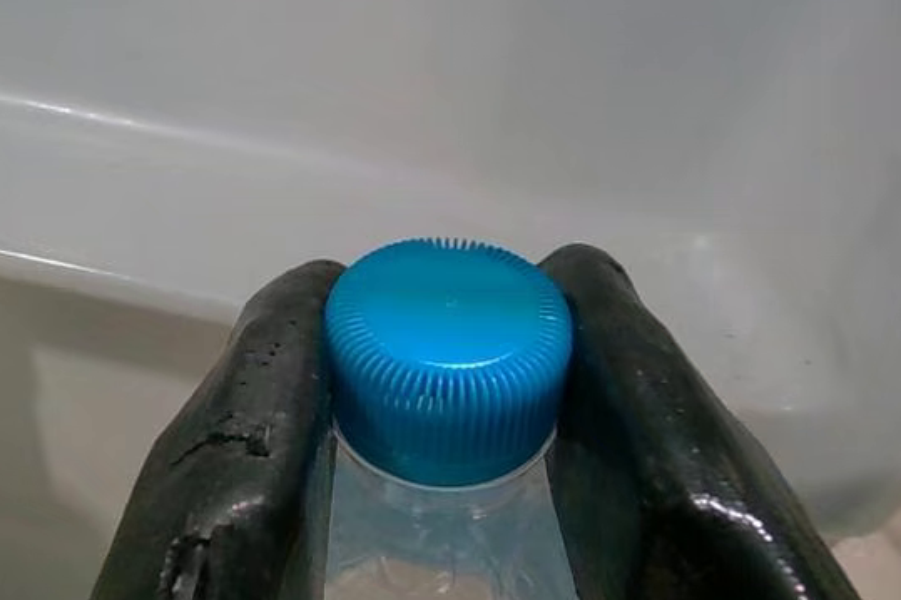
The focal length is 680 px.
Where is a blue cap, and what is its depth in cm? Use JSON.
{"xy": [447, 330], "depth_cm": 7.6}
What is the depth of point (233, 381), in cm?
6.8
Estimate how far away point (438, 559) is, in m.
0.101
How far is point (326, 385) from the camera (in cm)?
7.2
